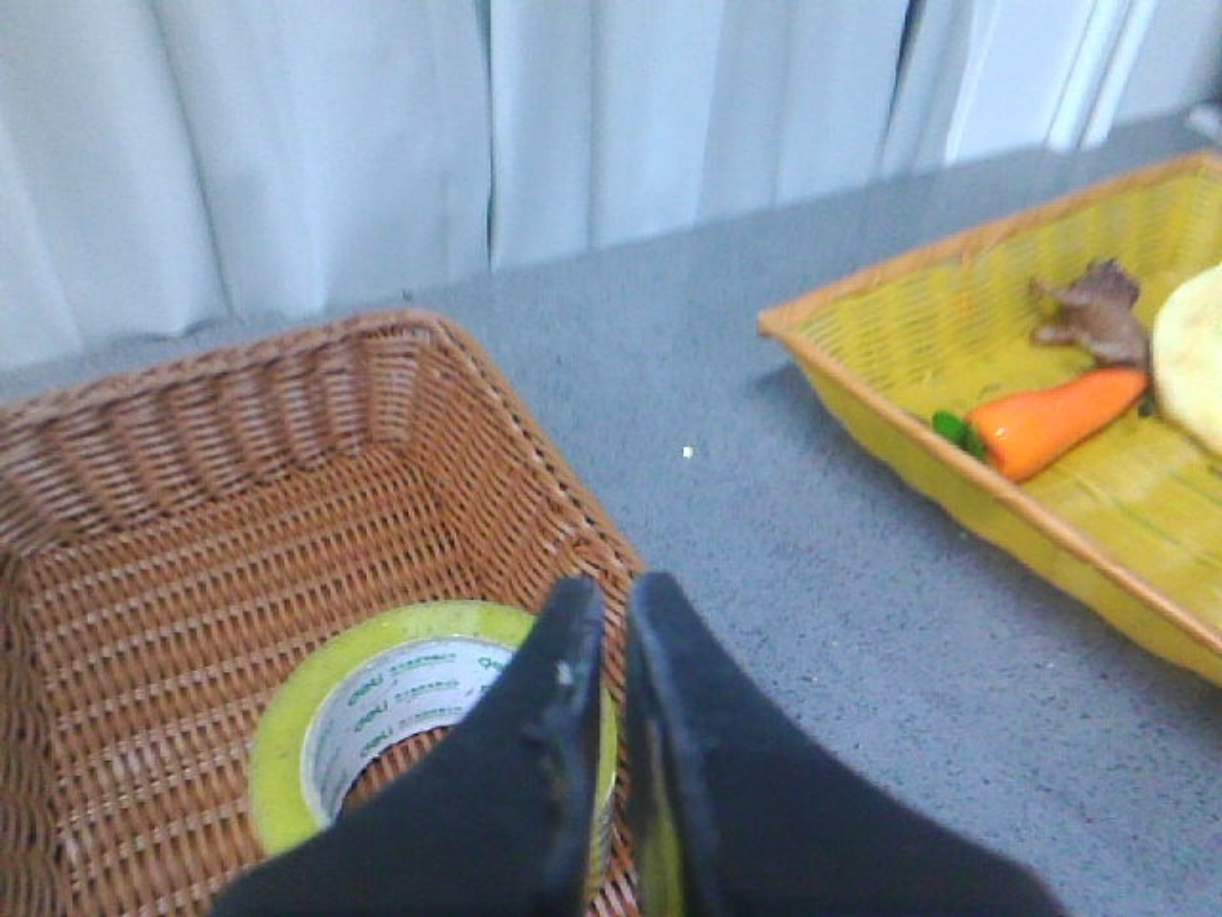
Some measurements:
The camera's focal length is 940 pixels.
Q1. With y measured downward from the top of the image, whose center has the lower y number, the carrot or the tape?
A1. the carrot

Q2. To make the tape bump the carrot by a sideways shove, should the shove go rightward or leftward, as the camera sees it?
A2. rightward

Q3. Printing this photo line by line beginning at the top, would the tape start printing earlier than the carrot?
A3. no

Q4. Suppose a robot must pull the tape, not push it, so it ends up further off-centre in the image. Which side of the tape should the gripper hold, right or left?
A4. left

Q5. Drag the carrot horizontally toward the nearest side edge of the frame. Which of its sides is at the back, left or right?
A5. left

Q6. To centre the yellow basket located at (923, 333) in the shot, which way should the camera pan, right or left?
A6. right

